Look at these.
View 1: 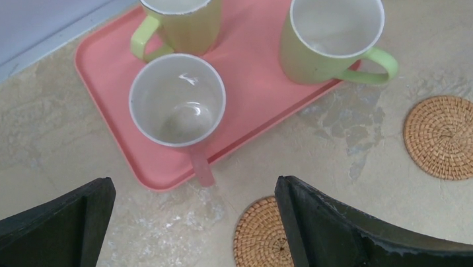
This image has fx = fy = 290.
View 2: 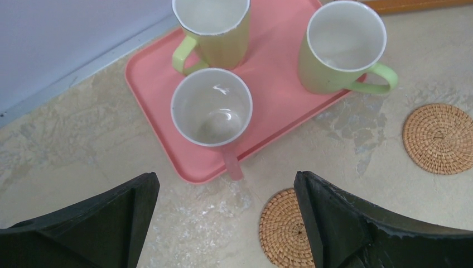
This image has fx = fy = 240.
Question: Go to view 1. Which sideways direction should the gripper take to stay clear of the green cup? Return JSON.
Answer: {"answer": "left"}

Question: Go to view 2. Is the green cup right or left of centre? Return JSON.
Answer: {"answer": "right"}

